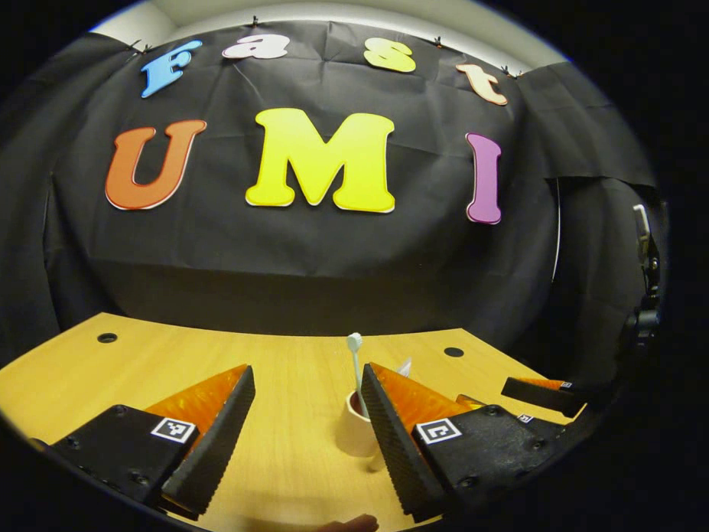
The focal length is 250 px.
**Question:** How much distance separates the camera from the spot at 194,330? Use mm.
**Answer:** It's roughly 453 millimetres from the lens.

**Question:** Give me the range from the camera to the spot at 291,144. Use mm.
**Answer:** Roughly 475 millimetres.

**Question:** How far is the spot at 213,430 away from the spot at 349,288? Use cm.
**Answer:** Around 49.9 centimetres, point to point.

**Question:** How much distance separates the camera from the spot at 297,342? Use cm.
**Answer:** About 49.9 centimetres from the camera.

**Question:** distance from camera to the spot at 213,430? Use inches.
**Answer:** Roughly 2.4 inches from the viewpoint.

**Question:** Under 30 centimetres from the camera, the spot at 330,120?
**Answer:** no

